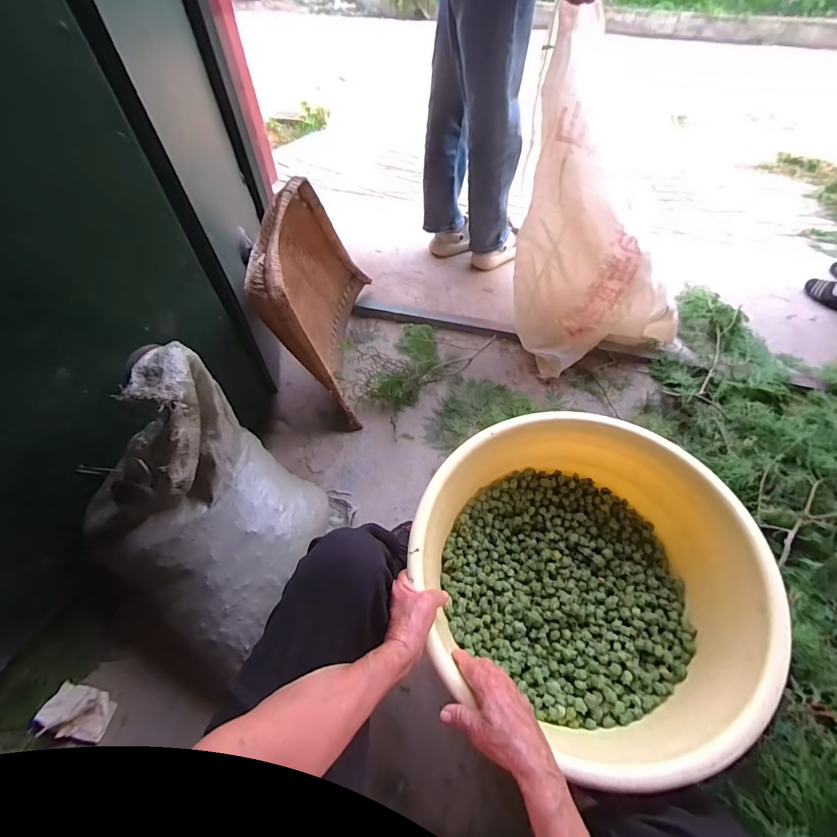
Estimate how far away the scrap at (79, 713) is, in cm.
74.9
